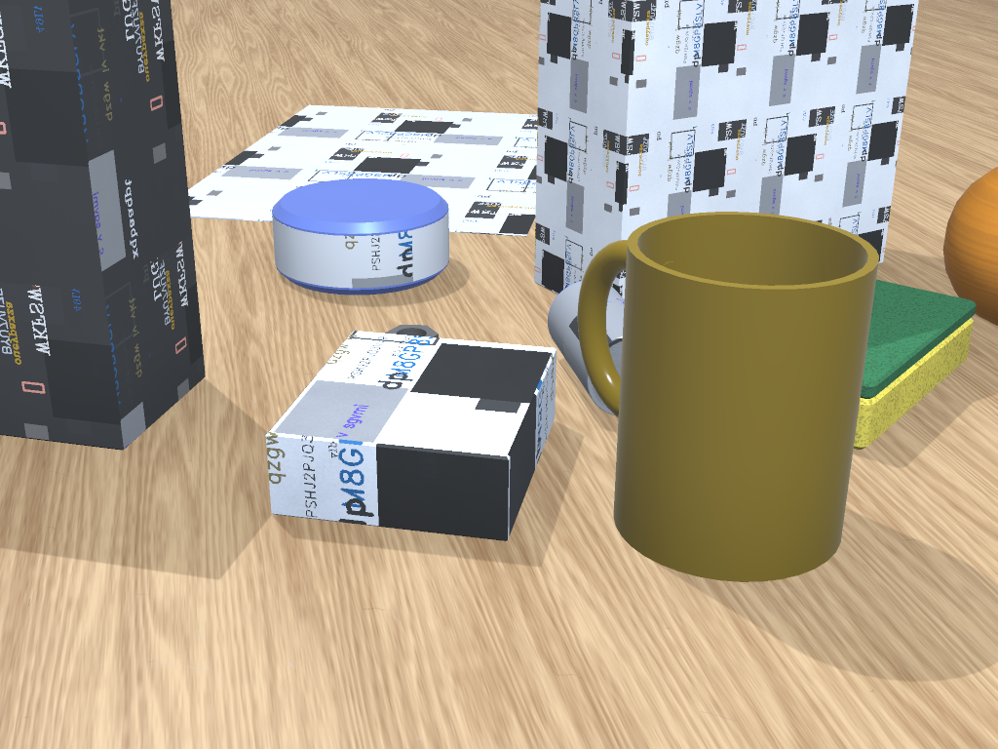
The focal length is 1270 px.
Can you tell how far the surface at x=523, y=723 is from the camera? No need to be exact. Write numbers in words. Thirty-two centimetres
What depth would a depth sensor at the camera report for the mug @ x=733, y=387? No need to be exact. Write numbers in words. Thirty-five centimetres
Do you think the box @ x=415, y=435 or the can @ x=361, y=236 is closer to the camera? The box
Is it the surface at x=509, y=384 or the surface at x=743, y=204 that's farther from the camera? The surface at x=743, y=204
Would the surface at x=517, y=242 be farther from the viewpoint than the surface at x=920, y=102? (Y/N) N
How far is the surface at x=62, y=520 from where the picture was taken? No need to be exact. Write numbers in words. Forty centimetres
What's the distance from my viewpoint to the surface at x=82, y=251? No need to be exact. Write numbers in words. Forty-two centimetres
